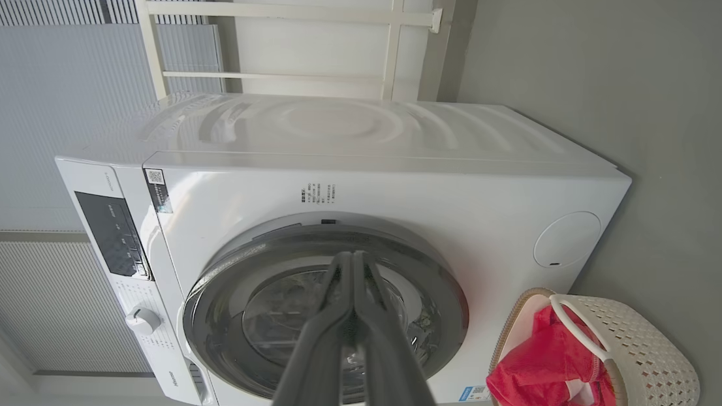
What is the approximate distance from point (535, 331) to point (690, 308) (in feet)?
0.639

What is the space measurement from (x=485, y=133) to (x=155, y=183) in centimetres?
50.3

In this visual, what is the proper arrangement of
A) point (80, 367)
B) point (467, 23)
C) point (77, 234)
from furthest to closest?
point (80, 367), point (77, 234), point (467, 23)

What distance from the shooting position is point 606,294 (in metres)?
0.487

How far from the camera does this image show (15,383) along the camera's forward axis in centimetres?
147.2

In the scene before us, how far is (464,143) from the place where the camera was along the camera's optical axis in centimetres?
50.3

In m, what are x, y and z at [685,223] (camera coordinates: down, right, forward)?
(0.024, 0.380, 0.376)

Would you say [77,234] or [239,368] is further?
[77,234]

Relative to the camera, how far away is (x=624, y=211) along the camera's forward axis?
18.20 inches

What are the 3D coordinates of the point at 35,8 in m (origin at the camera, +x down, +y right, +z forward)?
(-0.591, -0.980, 0.861)

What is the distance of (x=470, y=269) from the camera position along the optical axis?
49.5 cm

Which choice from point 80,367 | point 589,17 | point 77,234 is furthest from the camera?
point 80,367

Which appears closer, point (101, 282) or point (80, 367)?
point (101, 282)

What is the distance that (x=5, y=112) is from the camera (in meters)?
0.983

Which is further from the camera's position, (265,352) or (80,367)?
(80,367)

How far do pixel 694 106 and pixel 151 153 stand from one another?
26.18 inches

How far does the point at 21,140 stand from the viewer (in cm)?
103.3

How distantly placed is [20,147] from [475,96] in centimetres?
155.7

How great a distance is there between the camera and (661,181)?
408 millimetres

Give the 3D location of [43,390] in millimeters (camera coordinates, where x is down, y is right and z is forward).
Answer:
(1004, -1699, 1514)

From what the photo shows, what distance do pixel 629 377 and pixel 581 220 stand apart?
0.202 m

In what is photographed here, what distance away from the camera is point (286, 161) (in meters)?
0.411

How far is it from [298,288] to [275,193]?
18.4cm
